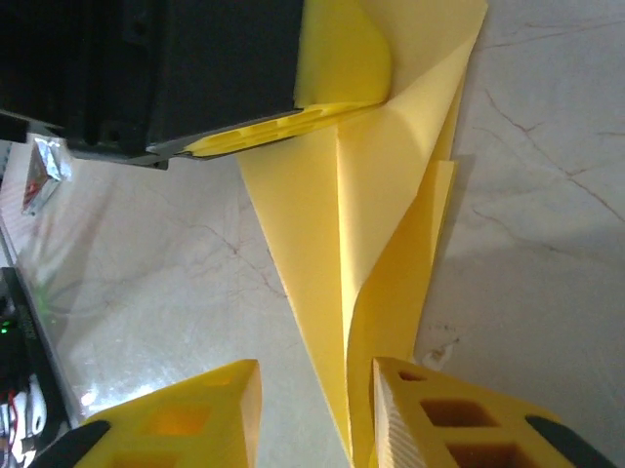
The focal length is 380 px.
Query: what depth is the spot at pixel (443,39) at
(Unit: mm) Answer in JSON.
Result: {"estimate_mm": 107}
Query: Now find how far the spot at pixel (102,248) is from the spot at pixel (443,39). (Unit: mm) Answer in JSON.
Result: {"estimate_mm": 224}
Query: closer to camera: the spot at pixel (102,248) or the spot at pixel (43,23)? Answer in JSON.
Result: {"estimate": "spot at pixel (43,23)"}
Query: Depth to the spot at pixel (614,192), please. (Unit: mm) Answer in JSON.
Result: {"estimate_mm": 80}
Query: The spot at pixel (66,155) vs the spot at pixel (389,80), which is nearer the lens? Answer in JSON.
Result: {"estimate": "spot at pixel (389,80)"}
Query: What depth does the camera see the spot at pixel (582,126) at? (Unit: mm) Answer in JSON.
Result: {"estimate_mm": 85}
